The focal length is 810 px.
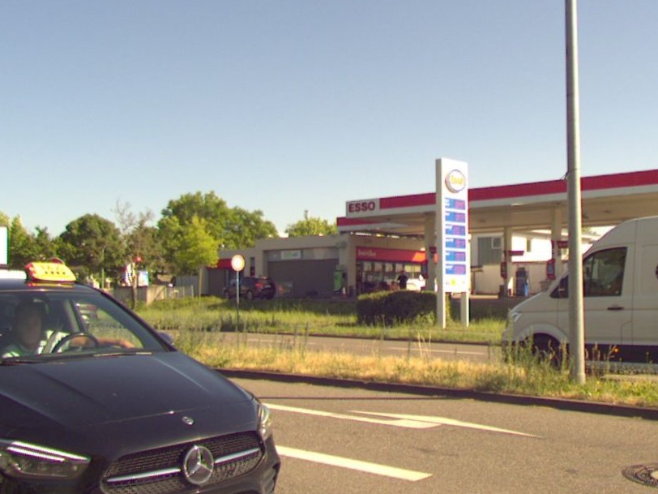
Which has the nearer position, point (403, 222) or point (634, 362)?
point (634, 362)

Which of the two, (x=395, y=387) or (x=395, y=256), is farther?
(x=395, y=256)

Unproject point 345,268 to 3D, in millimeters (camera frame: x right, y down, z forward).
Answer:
(1139, 1448, 54547)

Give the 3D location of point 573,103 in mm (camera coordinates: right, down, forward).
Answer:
(2982, -1694, 9794)

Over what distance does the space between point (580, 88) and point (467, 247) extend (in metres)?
22.5

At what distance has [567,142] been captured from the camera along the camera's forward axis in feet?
31.8

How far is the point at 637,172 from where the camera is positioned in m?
34.4

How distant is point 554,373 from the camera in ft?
32.3

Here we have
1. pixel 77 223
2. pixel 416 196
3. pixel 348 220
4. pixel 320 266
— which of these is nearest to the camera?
pixel 416 196

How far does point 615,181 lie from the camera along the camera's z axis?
35190 millimetres

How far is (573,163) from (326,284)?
46.9 metres

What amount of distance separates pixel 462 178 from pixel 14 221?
51.7 metres

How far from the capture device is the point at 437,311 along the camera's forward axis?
30893 mm

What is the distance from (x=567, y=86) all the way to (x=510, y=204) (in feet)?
96.7

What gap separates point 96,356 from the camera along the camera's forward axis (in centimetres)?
497

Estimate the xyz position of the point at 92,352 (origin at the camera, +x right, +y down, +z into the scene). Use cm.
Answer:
(-175, 76, 605)

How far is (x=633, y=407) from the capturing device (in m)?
8.50

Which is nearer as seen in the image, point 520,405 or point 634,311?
point 520,405

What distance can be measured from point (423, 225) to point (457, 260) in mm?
18886

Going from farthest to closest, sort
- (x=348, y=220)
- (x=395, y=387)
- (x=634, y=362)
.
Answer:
(x=348, y=220) > (x=634, y=362) > (x=395, y=387)

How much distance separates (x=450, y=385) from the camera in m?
10.3

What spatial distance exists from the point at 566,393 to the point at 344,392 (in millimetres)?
2995

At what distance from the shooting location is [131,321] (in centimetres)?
569
